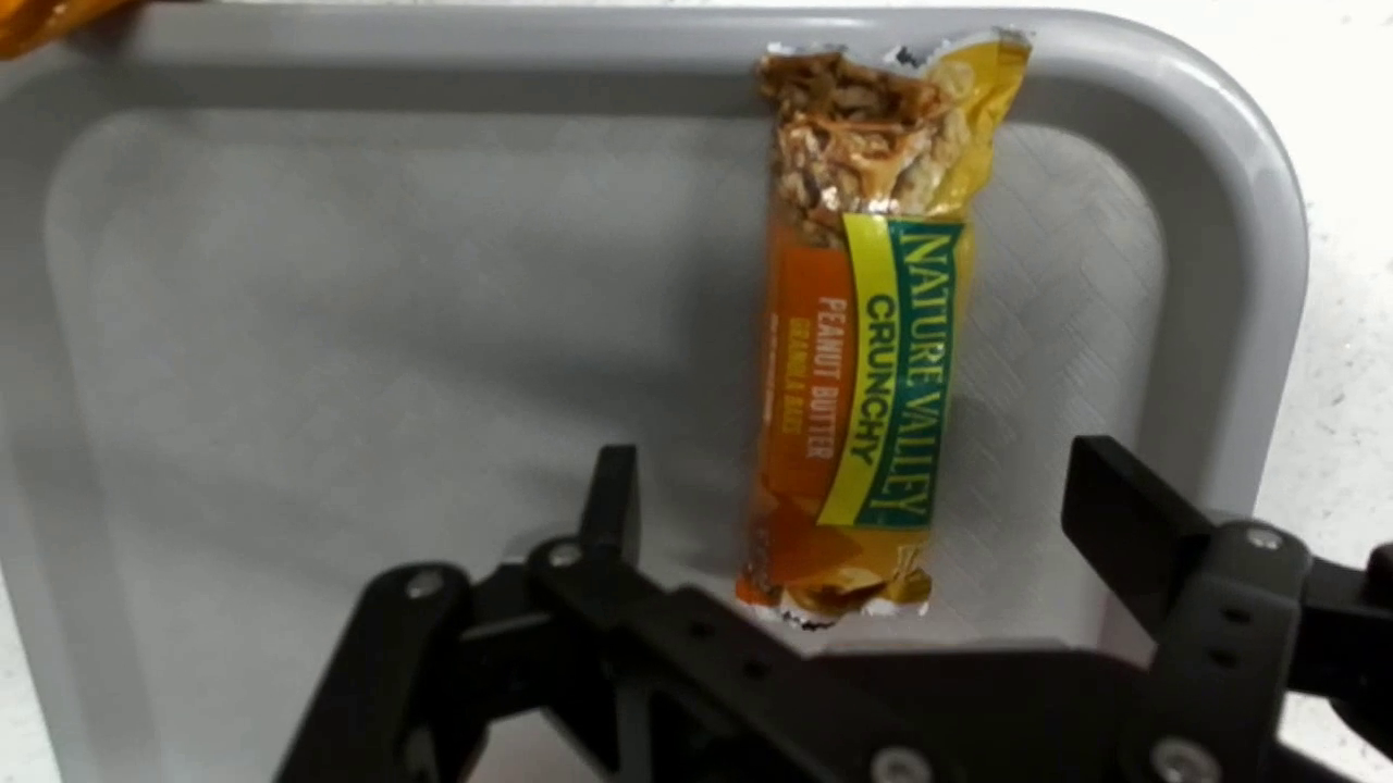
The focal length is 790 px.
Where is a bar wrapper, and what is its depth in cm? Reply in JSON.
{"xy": [887, 121], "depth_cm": 14.7}
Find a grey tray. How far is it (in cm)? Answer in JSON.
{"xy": [384, 221], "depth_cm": 18.7}
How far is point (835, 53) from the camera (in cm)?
15.0
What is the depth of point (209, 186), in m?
0.188
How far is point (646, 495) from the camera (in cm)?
20.2
